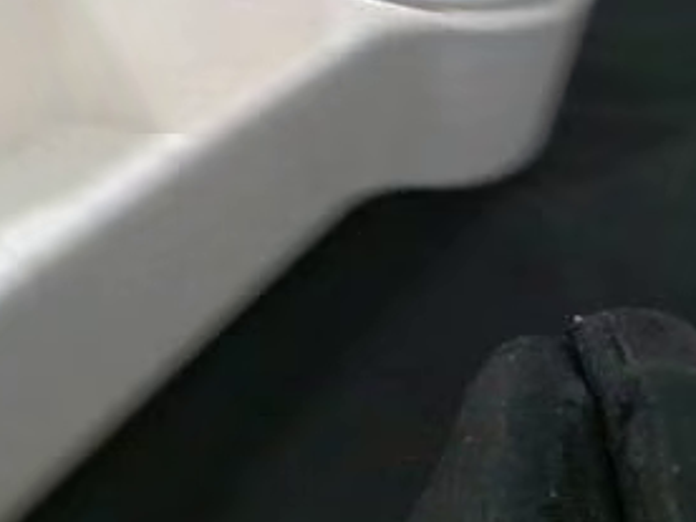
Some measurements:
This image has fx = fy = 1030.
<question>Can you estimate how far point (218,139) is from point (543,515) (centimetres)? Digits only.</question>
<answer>12.2</answer>
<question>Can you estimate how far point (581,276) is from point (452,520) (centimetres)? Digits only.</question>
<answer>14.9</answer>
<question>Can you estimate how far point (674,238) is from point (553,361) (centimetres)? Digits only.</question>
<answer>14.9</answer>
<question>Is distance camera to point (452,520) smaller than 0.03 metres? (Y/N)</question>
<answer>N</answer>
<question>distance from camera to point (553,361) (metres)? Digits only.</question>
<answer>0.086</answer>
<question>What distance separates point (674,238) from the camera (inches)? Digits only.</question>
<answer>8.8</answer>
